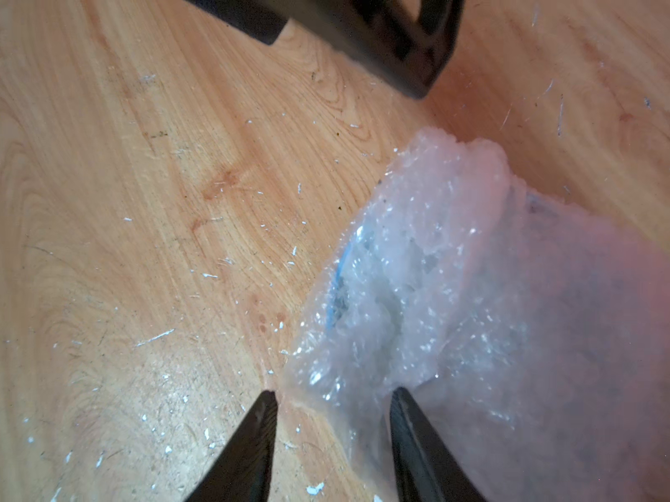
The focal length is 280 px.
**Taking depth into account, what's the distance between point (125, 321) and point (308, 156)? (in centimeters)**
14.9 centimeters

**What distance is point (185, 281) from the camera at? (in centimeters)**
17.4 centimeters

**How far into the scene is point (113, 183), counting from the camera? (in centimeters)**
19.1 centimeters

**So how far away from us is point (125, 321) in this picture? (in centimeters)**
16.9 centimeters

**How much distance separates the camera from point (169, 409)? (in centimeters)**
15.6 centimeters

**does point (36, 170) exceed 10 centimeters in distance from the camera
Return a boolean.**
true

